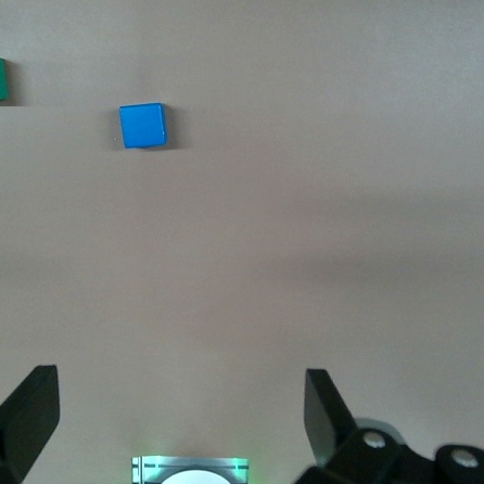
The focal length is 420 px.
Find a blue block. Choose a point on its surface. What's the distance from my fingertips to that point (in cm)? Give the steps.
Where the fingertips would meet: at (186, 378), depth ≈ 16.4 cm
Blue block: at (142, 121), depth ≈ 49.7 cm
Ahead = object depth − fingertip depth = 49.7 − 16.4 = 33.3 cm
Right of the fingertips ≈ -7.4 cm
Down from the fingertips ≈ -18.3 cm
Total distance = √(ahead² + right² + down²) = √(33.3² + (-7.4)² + (-18.3)²) = 38.7 cm
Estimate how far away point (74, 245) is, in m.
0.595
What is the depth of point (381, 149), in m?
0.563
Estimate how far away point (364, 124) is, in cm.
55.4
